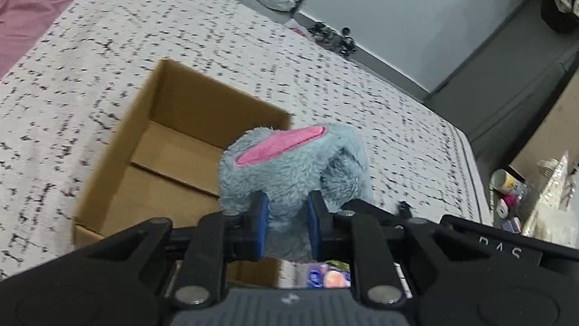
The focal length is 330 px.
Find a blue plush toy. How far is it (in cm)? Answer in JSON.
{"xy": [294, 165], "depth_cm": 13.8}
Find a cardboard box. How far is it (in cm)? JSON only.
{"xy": [186, 160], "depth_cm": 36.0}
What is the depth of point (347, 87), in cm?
63.2
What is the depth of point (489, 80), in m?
1.378
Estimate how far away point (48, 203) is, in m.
0.237
